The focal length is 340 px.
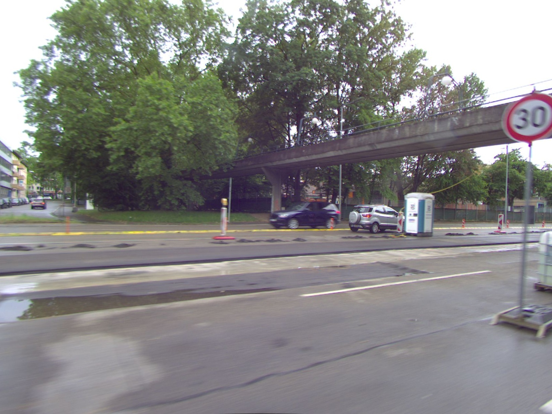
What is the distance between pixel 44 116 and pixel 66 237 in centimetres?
1937

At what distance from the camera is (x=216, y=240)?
1222 centimetres

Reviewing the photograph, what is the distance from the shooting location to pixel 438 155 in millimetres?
39836

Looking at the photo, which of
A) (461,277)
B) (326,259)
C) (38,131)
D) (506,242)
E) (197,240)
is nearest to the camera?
(461,277)

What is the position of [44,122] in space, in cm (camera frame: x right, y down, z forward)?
(-1793, -628, 2570)

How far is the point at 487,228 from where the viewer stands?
1004 inches

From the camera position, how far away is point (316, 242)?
13144mm

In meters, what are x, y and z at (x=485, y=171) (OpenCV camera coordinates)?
(30.86, -4.93, 51.24)

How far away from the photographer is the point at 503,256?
11173mm

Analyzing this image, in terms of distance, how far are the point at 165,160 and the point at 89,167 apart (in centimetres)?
770

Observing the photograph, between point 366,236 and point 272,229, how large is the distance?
16.5 feet

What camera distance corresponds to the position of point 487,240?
16.8 metres

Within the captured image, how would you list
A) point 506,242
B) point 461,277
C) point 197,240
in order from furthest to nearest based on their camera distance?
point 506,242, point 197,240, point 461,277

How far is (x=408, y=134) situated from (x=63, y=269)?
16.8 m

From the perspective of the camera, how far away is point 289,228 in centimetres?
1956

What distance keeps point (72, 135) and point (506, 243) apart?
30.4m

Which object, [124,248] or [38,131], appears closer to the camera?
[124,248]

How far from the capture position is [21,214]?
18553 millimetres

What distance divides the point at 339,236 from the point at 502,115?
11399 millimetres

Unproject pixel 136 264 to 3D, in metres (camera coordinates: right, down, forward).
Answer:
(-3.32, 1.32, 7.95)

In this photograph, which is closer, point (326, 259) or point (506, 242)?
point (326, 259)

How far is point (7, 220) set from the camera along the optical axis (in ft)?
57.1

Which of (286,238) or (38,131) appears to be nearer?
(286,238)
